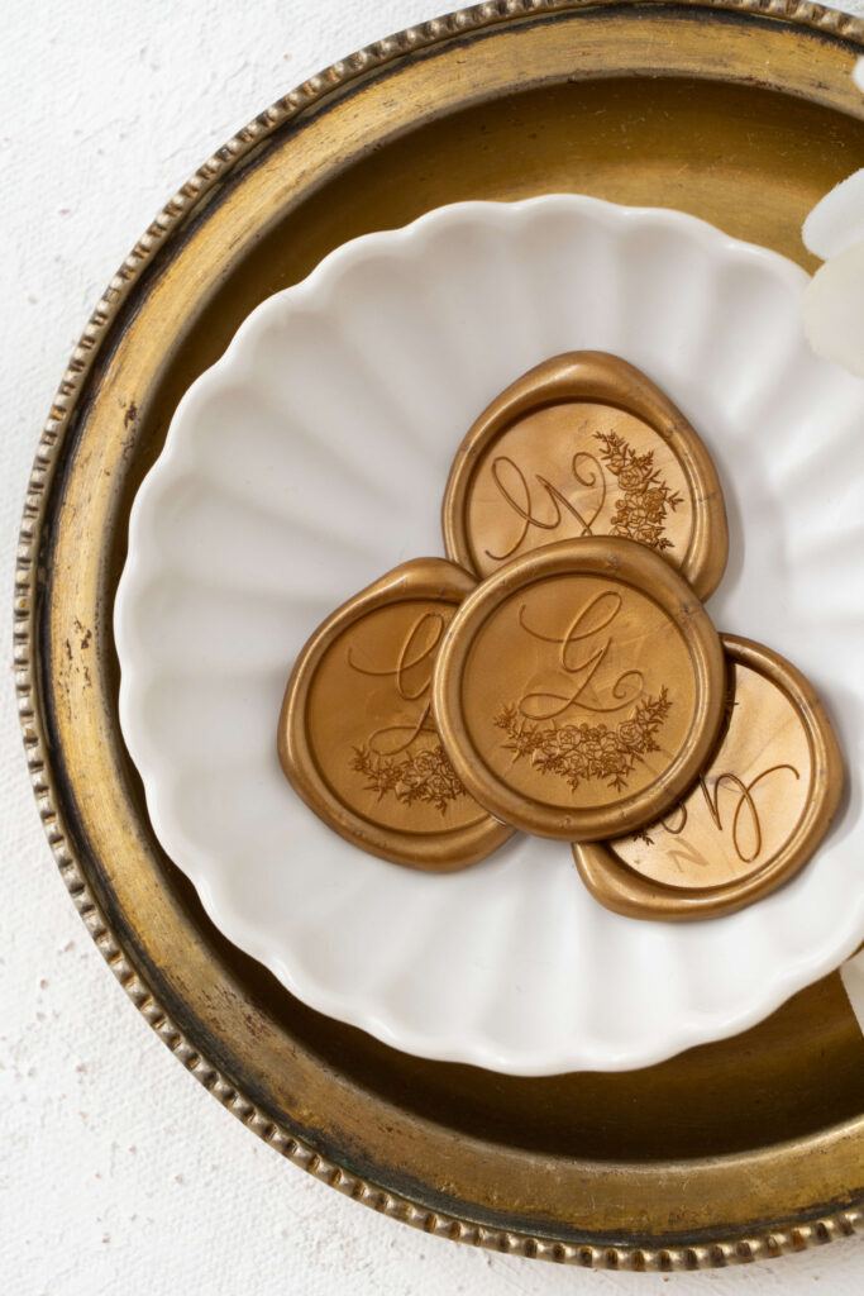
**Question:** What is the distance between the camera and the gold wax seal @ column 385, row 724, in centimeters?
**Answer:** The depth of the gold wax seal @ column 385, row 724 is 18 cm.

